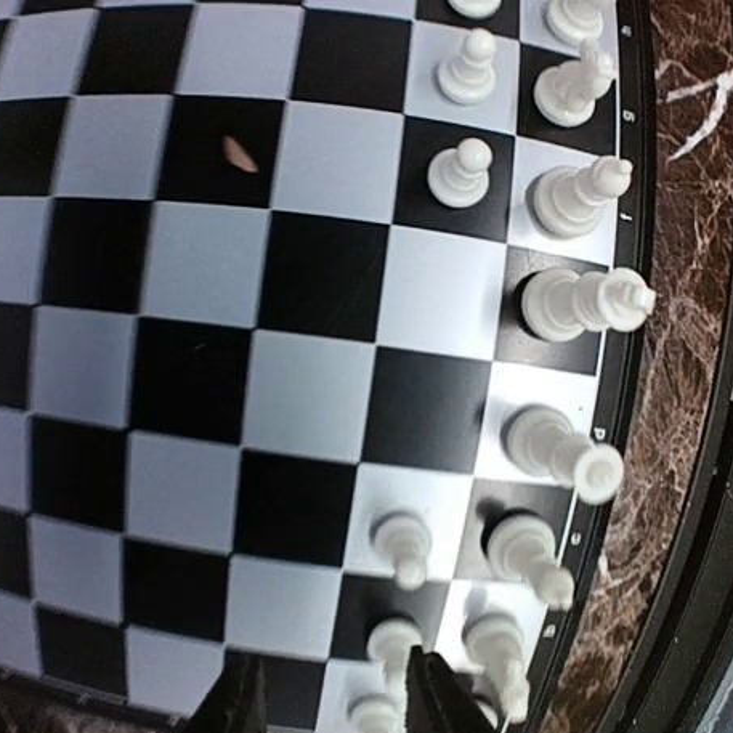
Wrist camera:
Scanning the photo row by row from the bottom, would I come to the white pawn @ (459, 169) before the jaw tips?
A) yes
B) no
B) no
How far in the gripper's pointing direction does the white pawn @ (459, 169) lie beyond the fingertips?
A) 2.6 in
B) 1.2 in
A) 2.6 in
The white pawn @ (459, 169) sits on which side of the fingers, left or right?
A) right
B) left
A) right
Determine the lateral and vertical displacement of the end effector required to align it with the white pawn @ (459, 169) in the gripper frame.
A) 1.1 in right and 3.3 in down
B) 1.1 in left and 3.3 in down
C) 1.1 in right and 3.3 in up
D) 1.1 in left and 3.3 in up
C) 1.1 in right and 3.3 in up
